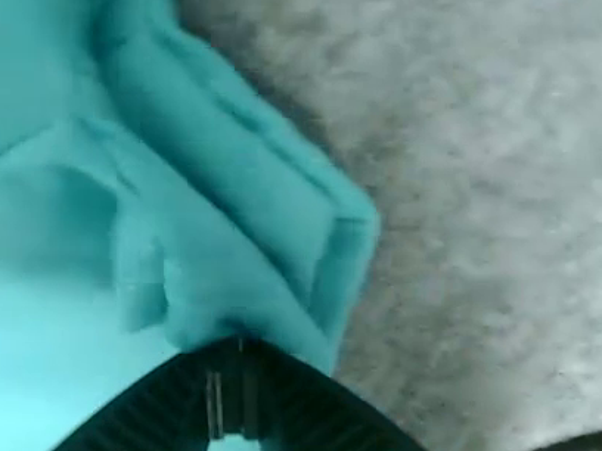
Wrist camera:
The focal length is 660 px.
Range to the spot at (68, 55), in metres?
0.096 m

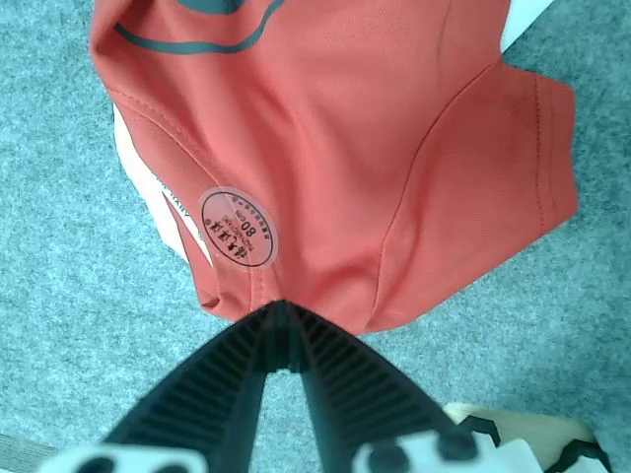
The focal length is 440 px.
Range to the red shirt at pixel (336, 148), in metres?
0.182 m

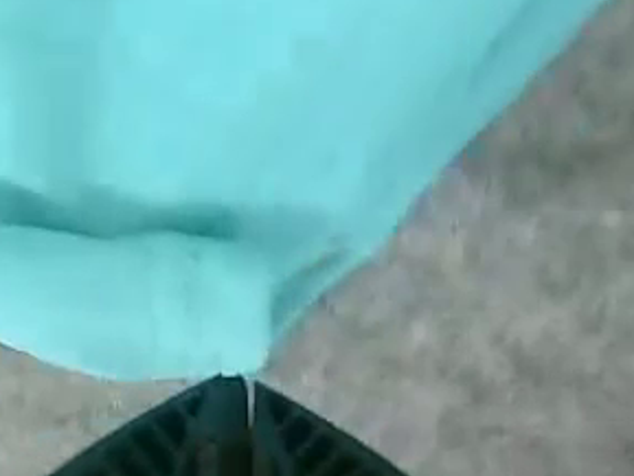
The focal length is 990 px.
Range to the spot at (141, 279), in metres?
0.159 m

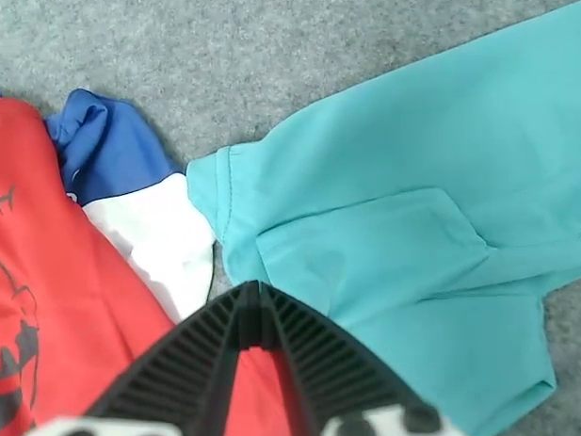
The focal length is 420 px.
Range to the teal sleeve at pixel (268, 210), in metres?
0.242 m

